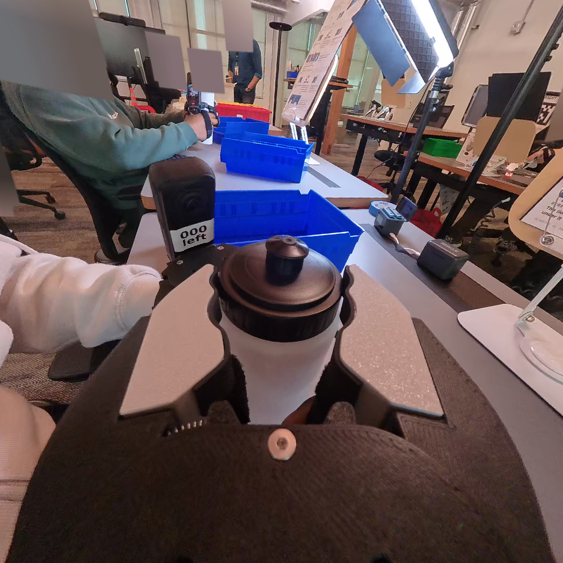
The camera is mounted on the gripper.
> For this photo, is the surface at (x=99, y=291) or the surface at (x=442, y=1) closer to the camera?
The surface at (x=99, y=291)
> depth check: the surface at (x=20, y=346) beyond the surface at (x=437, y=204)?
No
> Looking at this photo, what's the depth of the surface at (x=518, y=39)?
136.8 inches
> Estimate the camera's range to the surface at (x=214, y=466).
1.8 inches
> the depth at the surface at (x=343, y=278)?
4.8 inches
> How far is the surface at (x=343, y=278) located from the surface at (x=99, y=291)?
11.6 inches
